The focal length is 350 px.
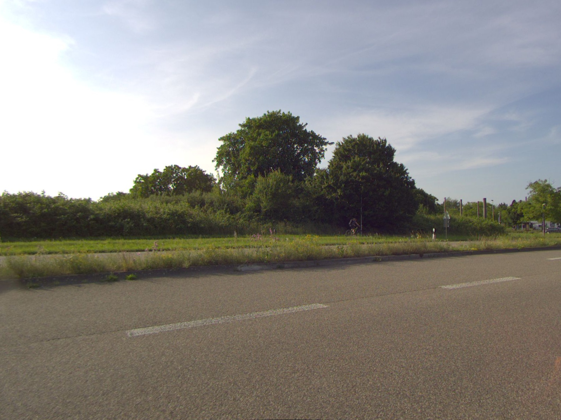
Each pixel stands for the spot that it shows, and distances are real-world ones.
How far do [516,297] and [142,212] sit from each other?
26352mm

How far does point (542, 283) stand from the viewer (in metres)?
7.29

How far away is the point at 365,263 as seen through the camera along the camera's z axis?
10.1m

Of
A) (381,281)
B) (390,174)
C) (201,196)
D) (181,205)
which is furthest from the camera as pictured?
(201,196)

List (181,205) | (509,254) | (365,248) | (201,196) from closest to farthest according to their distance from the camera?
(365,248) < (509,254) < (181,205) < (201,196)

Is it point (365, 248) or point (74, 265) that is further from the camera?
point (365, 248)

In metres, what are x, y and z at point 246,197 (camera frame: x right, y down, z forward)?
(-3.57, -1.24, 36.29)

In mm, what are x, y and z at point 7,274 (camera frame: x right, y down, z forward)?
(-5255, 1192, 6843)

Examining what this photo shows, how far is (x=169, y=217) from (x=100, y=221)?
15.0ft

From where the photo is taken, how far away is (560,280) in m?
7.67

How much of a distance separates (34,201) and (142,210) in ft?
22.8

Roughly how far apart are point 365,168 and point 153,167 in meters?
39.7

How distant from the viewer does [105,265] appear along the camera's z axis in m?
7.91

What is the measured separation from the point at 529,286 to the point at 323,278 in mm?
4279

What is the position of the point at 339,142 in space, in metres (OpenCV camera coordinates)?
(6.58, -7.15, 38.04)

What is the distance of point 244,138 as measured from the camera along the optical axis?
4612cm

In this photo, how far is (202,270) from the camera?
8497 mm

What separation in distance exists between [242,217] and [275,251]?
2347 cm

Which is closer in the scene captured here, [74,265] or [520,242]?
[74,265]

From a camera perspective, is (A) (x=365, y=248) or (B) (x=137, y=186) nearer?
(A) (x=365, y=248)

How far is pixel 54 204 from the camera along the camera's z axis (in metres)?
25.0

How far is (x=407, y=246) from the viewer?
39.9 ft

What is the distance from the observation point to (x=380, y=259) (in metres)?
10.7
